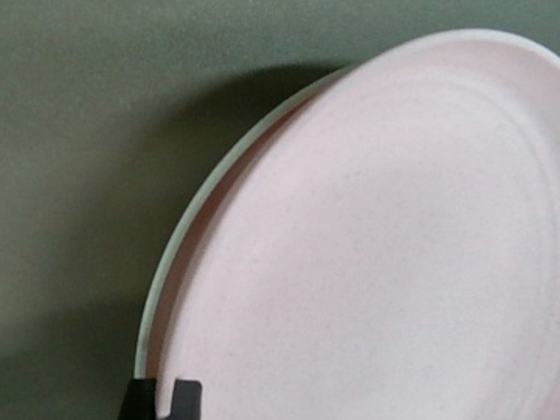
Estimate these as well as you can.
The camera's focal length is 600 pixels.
I need the depth offset of the spot at pixel 478,337 relative to the spot at pixel 182,123, please. Reply in plain English.
The additional distance from the camera to the spot at pixel 478,337, beyond the spot at pixel 182,123, is 4.8 centimetres.
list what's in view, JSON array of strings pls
["pale pink round dishware", "black gripper fingers", "grey-green surface"]
What's the range from the camera to the point seen at 165,299? Reply in plain English.
The range from the camera to the point seen at 165,299 is 15.5 centimetres.
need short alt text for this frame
Close-up of pale pink round dishware against a grey-green surface.
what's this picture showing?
A wrist or gripper camera view of pale, round dishware filling much of the frame, with black gripper tips at its lower edge.
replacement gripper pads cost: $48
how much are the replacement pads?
$48
Estimate the camera's range to the spot at pixel 382,273. Reply in plain English.
The spot at pixel 382,273 sits 20.0 centimetres from the camera.
